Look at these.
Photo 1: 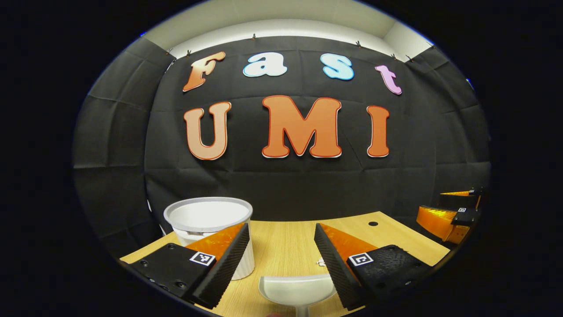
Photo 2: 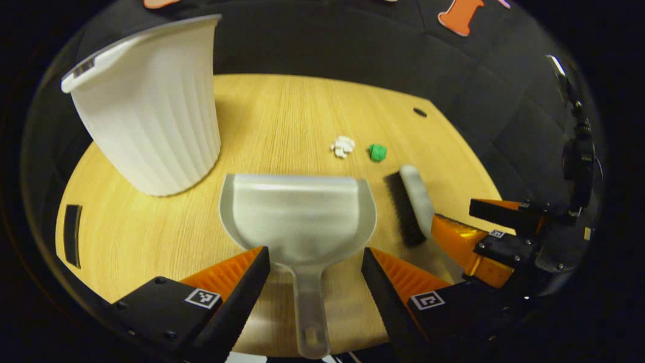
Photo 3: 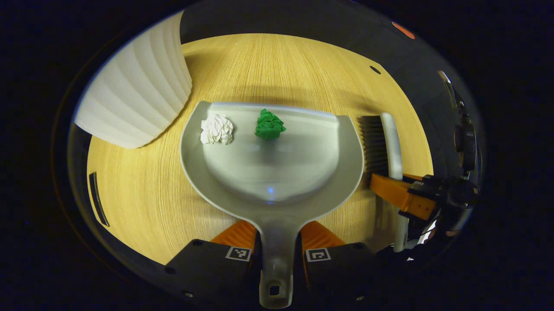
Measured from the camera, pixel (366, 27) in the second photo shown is 34 cm away.
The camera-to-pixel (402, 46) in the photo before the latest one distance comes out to 39 cm.
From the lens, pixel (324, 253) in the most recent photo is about 6 cm away.
